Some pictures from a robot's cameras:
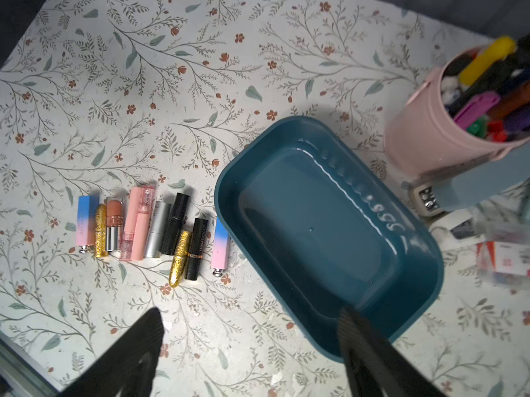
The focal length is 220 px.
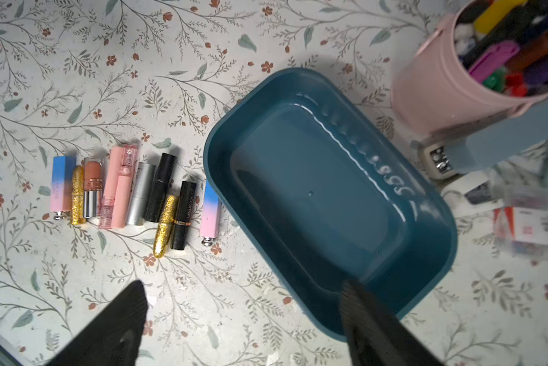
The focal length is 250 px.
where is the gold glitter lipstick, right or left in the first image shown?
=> left
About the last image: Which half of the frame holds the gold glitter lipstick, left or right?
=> left
